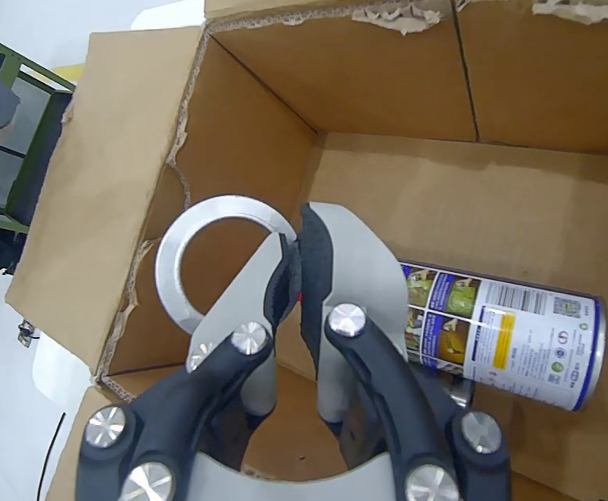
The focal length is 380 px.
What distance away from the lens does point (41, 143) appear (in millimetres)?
1497

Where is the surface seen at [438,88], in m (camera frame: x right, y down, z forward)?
(0.080, -0.098, 0.219)

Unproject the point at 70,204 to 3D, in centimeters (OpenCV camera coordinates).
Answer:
(-16.4, -3.2, 25.7)

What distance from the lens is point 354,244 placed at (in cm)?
10.2

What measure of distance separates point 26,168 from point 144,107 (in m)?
1.66

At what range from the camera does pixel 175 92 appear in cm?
22.3

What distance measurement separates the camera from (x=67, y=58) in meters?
1.98

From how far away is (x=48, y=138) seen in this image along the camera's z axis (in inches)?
58.79

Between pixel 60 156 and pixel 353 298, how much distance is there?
0.28m

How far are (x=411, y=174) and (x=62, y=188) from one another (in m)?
0.27

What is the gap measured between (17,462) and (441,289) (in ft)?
6.66

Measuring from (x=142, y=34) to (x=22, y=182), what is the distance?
1.65 meters

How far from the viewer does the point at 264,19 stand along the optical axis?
19.8 centimetres

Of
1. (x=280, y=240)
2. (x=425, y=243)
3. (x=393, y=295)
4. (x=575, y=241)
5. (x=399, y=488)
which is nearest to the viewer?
(x=399, y=488)

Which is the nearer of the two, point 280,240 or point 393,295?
point 393,295

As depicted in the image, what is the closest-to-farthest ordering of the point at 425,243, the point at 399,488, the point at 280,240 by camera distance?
the point at 399,488
the point at 280,240
the point at 425,243

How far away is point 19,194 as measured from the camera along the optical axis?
150.2 cm

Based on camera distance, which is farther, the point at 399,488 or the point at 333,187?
the point at 333,187

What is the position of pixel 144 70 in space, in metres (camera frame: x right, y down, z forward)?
(-0.107, -0.119, 0.240)

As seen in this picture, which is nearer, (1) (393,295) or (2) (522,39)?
(1) (393,295)

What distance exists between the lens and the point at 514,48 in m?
0.16

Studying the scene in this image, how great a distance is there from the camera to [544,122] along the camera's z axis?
0.722 feet

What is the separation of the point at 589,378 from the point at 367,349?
16.8cm
